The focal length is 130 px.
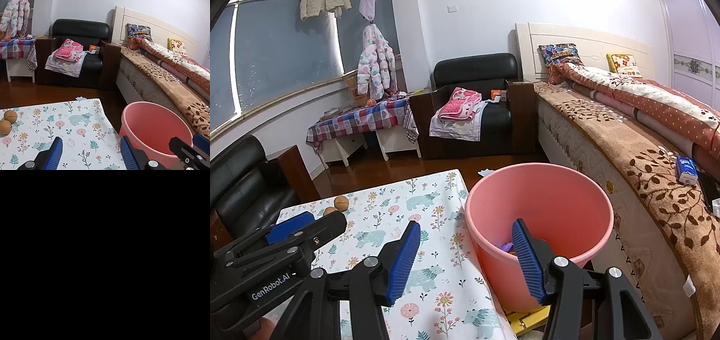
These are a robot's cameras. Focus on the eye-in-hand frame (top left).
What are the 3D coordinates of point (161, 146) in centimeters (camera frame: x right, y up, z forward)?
(20.7, -21.1, 39.9)

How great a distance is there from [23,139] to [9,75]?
1519 mm

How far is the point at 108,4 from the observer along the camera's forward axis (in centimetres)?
177.2

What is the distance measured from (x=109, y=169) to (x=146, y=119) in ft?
0.823

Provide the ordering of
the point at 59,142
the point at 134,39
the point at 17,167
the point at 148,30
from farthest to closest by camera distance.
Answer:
the point at 148,30 → the point at 134,39 → the point at 17,167 → the point at 59,142

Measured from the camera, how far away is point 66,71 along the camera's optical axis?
4.326ft

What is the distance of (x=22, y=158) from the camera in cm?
18.7

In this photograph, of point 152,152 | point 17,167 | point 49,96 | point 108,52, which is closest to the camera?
point 17,167

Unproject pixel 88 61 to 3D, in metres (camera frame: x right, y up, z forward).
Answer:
(-0.172, 0.252, 1.379)

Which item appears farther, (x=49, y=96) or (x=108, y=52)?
(x=108, y=52)

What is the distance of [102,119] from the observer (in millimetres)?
339

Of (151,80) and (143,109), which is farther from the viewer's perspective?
(151,80)

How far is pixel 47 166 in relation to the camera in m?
0.067

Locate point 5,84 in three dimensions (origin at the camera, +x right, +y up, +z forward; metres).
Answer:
(-1.218, 0.054, 1.298)

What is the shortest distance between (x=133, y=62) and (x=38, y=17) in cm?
151.0

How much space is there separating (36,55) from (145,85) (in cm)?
111.0

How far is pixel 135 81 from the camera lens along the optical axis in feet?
3.539

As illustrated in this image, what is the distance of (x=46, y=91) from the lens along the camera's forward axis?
1323mm

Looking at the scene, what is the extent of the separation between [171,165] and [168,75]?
77.6 centimetres

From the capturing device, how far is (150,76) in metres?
0.857

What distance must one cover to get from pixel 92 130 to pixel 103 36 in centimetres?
169.4

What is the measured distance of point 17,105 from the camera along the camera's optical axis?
40.31 inches

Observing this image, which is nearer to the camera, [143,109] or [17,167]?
[17,167]
